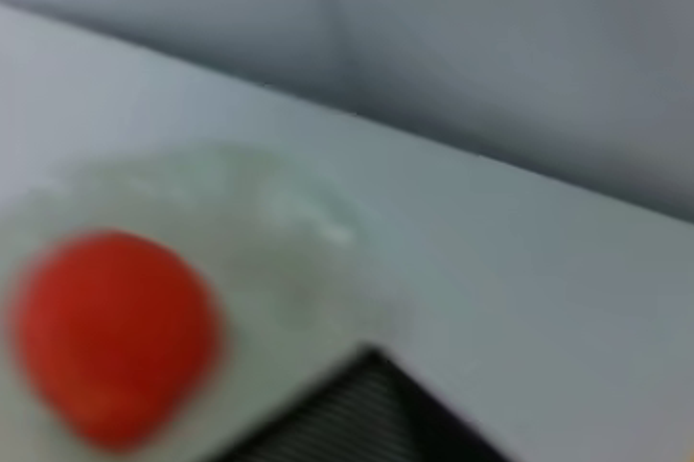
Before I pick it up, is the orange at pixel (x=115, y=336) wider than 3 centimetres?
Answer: Yes.
